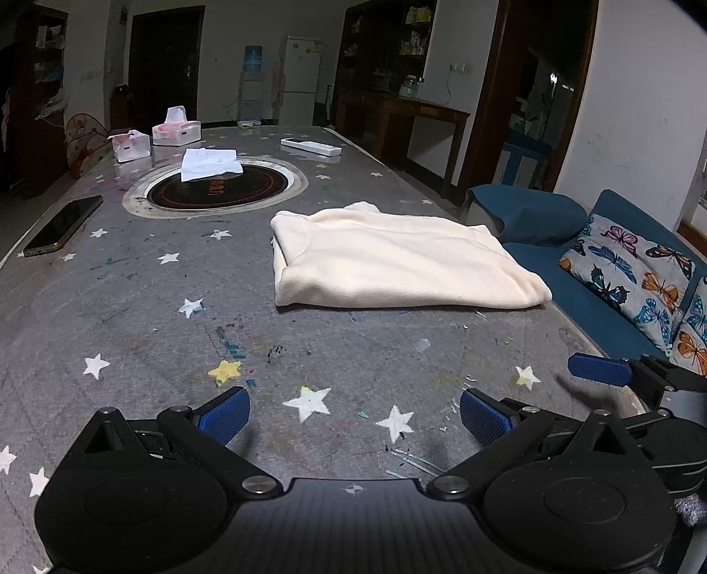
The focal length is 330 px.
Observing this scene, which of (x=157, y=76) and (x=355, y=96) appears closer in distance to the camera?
(x=355, y=96)

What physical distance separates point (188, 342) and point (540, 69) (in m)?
4.070

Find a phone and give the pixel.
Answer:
(64, 225)

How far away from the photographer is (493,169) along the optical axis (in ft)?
7.749

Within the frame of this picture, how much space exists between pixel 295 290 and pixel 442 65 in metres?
3.001

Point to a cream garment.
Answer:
(397, 260)

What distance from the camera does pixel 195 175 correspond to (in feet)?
1.654

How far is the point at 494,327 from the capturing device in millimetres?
285

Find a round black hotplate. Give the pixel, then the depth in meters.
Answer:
(216, 190), 0.461 meters

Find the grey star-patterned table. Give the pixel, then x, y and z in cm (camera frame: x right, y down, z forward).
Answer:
[133, 309], at (-18.9, -0.1, 23.4)

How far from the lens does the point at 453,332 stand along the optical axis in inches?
10.68

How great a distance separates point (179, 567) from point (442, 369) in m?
0.223

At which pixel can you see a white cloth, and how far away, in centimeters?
[210, 163], 54.9 centimeters

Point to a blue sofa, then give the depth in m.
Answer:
(563, 291), 1.012 m

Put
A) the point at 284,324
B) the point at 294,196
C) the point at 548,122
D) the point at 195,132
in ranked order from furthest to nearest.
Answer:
the point at 548,122 > the point at 195,132 > the point at 294,196 > the point at 284,324

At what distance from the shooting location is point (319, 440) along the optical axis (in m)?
0.180

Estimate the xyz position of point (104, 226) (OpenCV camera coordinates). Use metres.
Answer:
(-0.340, -0.114, 0.337)

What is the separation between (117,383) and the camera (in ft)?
0.584

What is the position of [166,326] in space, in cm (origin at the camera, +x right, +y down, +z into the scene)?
(-14.8, 1.3, 22.7)

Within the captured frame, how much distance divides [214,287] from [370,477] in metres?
0.204

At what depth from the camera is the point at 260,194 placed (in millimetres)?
454

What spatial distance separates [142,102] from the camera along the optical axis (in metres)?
3.071

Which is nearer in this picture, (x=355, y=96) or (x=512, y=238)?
(x=512, y=238)
